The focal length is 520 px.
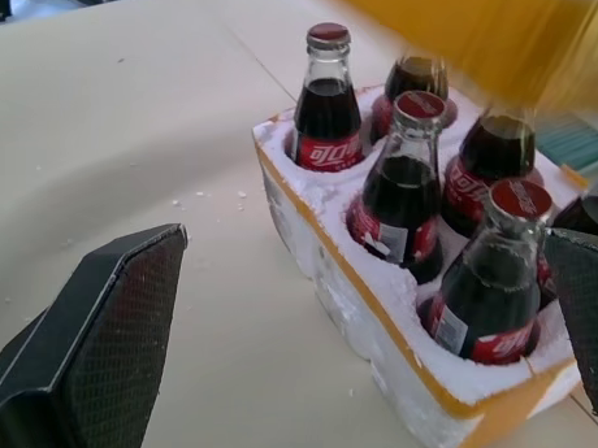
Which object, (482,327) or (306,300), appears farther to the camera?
(306,300)

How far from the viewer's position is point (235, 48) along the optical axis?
2.158 feet

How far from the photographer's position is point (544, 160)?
0.354 m

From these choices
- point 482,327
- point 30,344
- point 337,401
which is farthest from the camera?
point 337,401

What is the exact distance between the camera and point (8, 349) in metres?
0.062

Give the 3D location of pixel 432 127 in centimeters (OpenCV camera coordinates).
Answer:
(6.9, -5.0, 26.6)

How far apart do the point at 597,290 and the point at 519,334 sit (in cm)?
18.9

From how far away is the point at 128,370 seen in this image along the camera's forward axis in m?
0.074

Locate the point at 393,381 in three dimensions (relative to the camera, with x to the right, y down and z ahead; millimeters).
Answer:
(56, 94, 310)

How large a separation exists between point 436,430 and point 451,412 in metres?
0.039

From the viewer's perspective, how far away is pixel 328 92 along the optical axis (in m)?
0.340

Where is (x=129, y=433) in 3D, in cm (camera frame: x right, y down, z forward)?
(-2.5, 3.0, 7.4)

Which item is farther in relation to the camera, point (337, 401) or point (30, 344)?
point (337, 401)

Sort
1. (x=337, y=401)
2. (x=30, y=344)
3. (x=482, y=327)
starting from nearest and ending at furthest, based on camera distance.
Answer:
1. (x=30, y=344)
2. (x=482, y=327)
3. (x=337, y=401)

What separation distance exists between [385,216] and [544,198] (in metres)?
0.096

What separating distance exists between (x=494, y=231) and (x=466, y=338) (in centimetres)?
6.4

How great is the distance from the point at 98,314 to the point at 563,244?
8.2 centimetres

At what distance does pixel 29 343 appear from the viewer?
0.061m

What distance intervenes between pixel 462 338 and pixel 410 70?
0.666 ft

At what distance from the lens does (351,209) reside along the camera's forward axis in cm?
34.0

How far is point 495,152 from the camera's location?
1.048 ft

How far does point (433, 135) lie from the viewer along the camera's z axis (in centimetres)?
27.0

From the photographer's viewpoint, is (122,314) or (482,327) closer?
(122,314)
